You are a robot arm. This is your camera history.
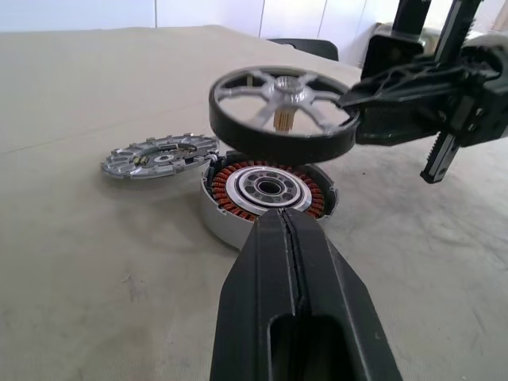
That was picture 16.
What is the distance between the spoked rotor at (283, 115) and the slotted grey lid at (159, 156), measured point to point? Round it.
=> 11 centimeters.
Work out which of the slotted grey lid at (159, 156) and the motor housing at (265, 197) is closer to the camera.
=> The motor housing.
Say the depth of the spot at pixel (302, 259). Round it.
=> 7 centimeters.
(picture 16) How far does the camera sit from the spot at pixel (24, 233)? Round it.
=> 17 centimeters.
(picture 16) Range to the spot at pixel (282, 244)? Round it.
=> 7 centimeters.
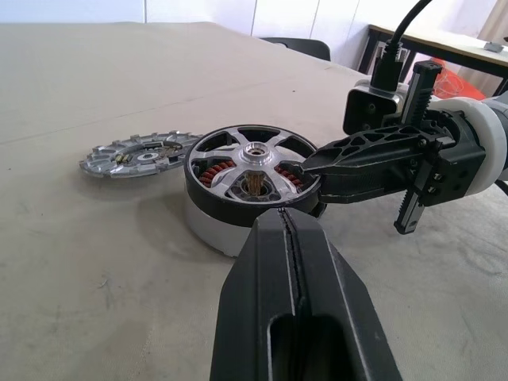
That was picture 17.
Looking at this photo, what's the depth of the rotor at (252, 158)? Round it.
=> 17 centimeters.
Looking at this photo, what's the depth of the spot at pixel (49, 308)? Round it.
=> 13 centimeters.
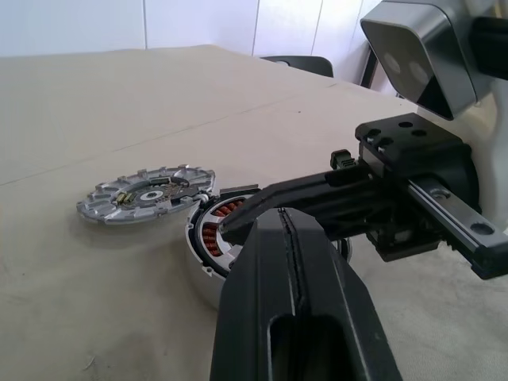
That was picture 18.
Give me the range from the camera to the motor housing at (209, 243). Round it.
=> 16 centimeters.
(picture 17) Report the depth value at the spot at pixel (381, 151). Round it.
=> 16 centimeters.
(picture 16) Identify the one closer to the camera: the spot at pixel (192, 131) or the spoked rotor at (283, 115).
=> The spoked rotor at (283, 115).
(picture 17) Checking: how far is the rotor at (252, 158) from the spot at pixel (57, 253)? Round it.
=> 11 centimeters.
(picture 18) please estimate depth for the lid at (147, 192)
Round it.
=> 21 centimeters.
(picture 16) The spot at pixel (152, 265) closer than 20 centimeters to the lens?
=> Yep.
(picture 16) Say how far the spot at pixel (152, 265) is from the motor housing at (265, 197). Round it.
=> 7 centimeters.
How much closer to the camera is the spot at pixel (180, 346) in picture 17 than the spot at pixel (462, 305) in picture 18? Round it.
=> 4 centimeters.
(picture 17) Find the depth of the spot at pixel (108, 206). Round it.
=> 19 centimeters.
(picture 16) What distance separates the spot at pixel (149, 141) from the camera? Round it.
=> 25 centimeters.
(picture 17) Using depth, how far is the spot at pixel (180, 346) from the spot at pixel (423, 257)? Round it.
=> 15 centimeters.
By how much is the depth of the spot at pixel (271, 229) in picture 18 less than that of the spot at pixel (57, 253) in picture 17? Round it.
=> 8 centimeters.
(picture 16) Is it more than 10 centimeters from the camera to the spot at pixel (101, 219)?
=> Yep.
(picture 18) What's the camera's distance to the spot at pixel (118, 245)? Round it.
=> 18 centimeters.
